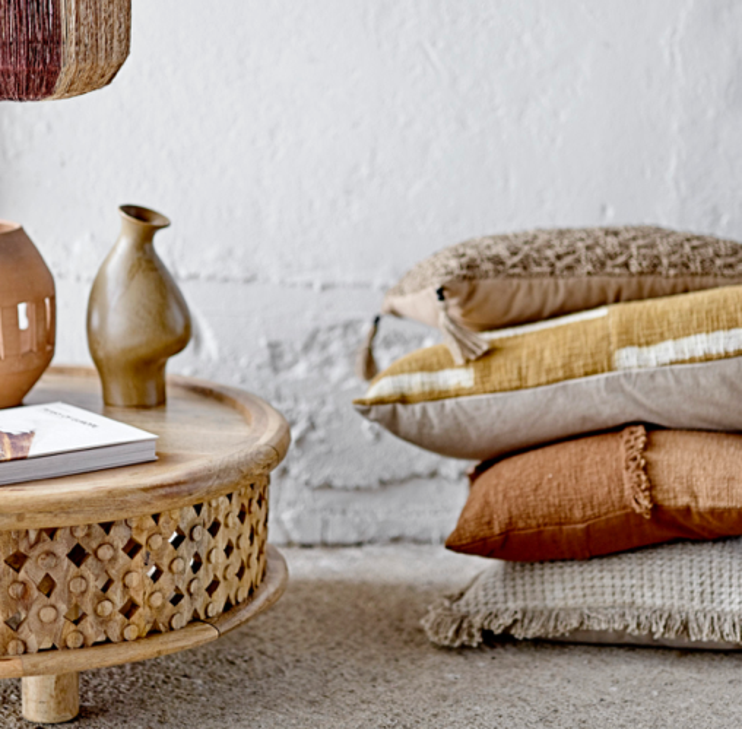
How long is the tassel on cushion at x=459, y=335 physically in m? Answer: Approximately 0.09 metres.
Is the vase neck at x=140, y=225's width under 0.021 metres? (yes/no) Answer: No.
For my lab report, what is the width of the table leg at x=51, y=699 in m? Answer: Approximately 0.06 metres.
